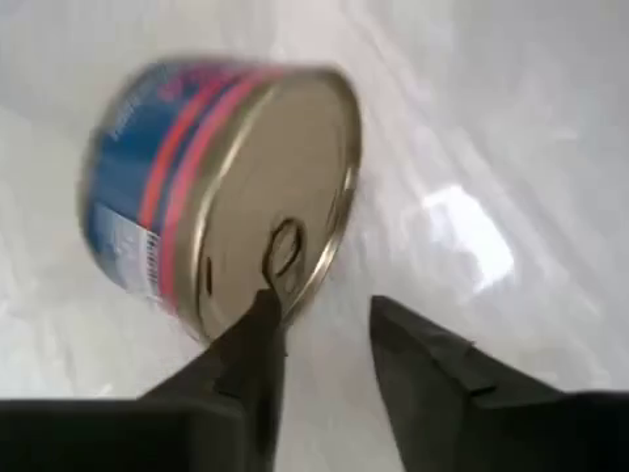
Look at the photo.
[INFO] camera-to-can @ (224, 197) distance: 0.094 meters
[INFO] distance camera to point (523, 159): 0.155 meters
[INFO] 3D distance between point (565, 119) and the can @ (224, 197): 0.128 meters
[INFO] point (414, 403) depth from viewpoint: 0.076 meters
